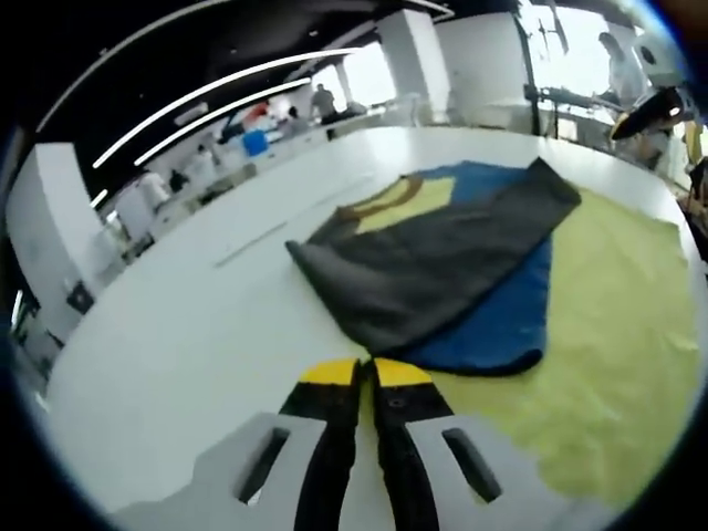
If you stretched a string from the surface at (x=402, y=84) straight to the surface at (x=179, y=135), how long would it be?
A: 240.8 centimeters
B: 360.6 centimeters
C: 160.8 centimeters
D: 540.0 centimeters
D

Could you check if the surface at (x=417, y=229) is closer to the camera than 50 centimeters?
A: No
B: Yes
B

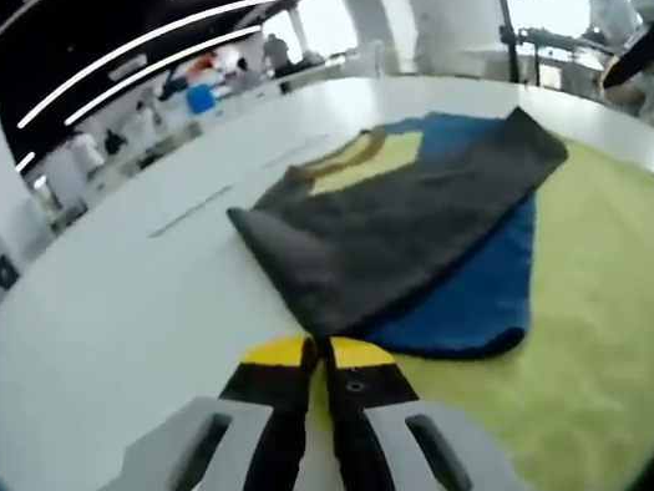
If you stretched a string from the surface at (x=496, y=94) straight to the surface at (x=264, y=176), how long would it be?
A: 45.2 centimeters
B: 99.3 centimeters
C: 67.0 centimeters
A

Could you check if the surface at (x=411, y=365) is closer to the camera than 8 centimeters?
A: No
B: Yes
A

